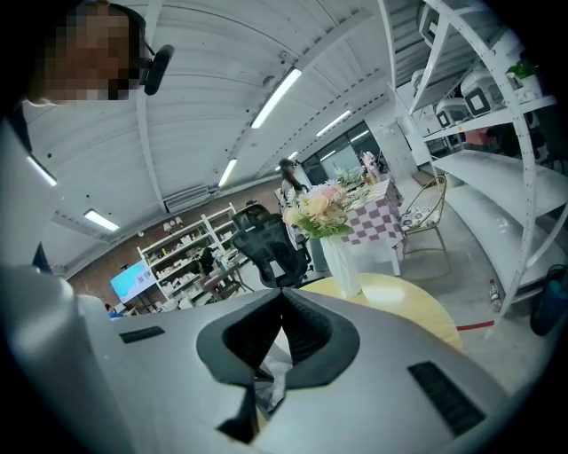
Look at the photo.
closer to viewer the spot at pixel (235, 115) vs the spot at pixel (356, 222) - the spot at pixel (356, 222)
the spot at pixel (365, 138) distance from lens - 3.88 metres
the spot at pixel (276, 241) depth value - 1.18 metres
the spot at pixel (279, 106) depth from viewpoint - 2.26 metres
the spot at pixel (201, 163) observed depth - 2.73 metres
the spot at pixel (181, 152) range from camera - 2.02 metres
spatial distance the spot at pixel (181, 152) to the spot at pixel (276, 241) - 2.58 metres
